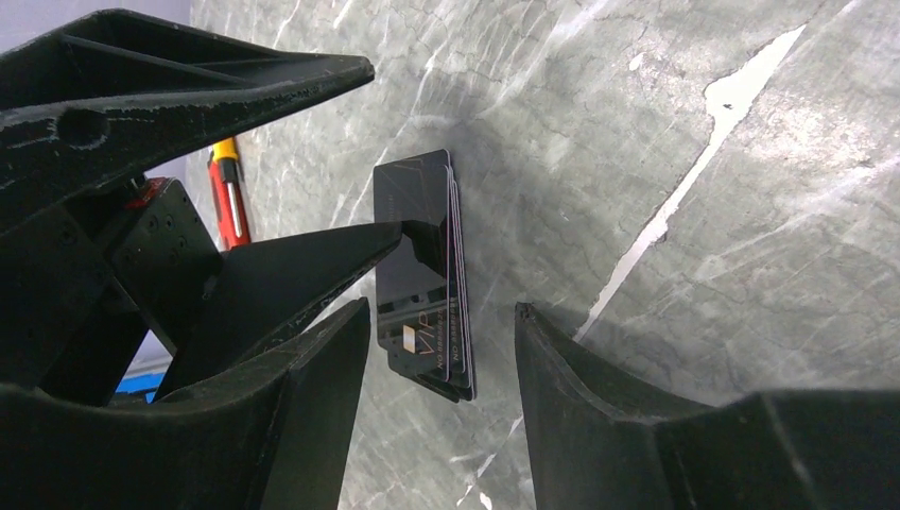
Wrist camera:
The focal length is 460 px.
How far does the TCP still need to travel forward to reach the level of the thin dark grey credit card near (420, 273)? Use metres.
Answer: 0.035 metres
